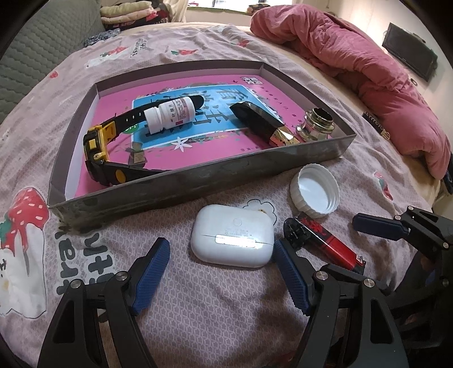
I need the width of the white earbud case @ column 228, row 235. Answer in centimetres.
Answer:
Approximately 5.5 cm.
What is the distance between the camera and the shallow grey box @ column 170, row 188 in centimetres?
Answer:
Approximately 10.9 cm.
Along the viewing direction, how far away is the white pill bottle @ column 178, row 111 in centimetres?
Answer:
Approximately 14.4 cm.
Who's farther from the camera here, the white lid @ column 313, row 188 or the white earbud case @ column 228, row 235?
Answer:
The white lid.
